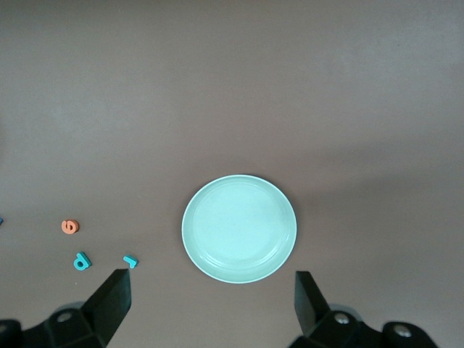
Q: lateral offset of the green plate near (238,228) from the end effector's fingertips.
right: 2.3 centimetres
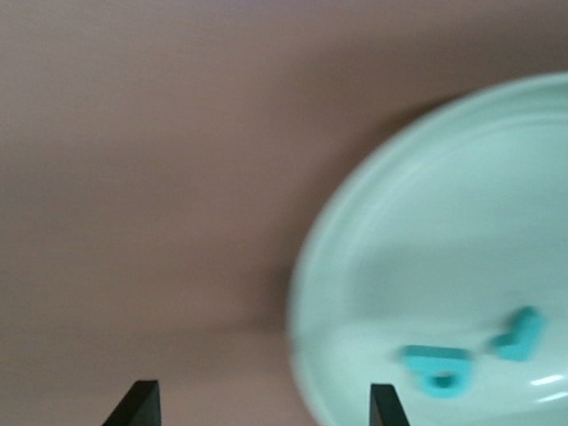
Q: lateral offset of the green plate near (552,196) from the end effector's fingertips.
right: 11.2 centimetres
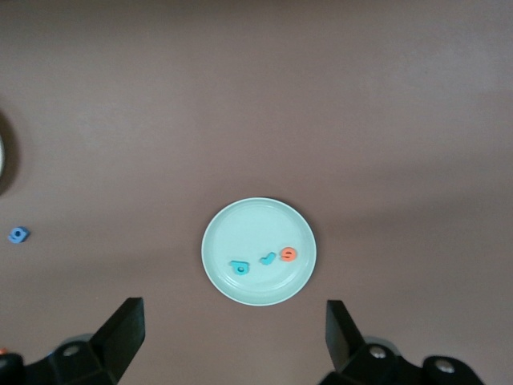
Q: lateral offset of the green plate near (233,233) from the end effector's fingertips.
left: 3.0 centimetres
